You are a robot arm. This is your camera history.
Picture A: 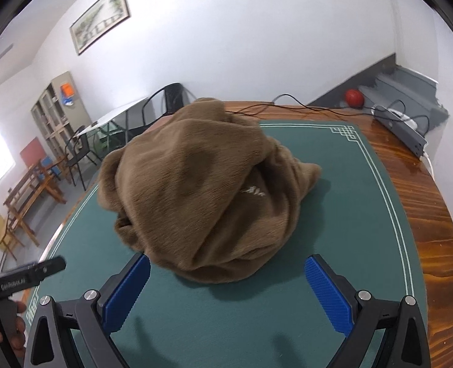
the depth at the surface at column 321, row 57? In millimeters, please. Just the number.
1330

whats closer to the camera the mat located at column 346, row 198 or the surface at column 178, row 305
surface at column 178, row 305

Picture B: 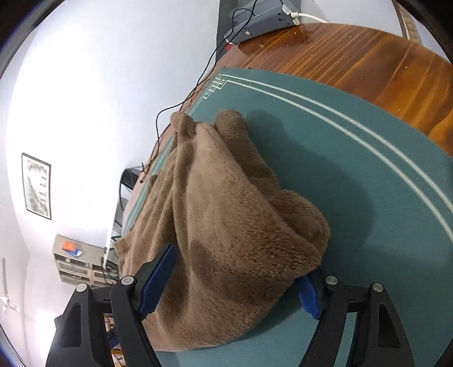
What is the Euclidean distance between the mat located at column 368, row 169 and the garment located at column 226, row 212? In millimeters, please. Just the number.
105

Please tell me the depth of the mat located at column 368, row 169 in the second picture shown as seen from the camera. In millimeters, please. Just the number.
94

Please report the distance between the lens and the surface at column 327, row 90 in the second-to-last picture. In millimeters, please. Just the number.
1532

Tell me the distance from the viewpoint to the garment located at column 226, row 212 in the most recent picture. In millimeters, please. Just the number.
104

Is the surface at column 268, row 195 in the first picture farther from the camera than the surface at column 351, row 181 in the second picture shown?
yes

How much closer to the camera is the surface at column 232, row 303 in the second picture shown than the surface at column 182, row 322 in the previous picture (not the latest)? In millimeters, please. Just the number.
74

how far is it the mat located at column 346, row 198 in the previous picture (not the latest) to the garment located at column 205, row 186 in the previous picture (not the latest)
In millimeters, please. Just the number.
231

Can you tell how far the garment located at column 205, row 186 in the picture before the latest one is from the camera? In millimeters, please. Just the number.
171

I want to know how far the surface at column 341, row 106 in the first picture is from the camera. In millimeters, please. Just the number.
1549

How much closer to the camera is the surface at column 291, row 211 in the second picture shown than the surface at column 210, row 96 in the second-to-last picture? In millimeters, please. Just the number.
1836

